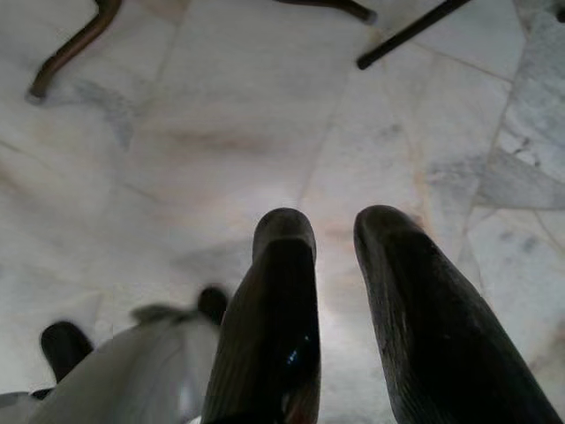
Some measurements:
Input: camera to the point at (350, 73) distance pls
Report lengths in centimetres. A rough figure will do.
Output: Close to 65 centimetres.
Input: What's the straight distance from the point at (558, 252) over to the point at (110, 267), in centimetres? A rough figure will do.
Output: Around 83 centimetres, point to point.
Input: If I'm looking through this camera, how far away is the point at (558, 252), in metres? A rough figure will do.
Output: 0.69 metres or so.
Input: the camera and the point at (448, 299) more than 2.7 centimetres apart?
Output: yes
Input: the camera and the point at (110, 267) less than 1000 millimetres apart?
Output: yes
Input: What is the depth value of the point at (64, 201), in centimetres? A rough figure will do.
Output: 61 centimetres.
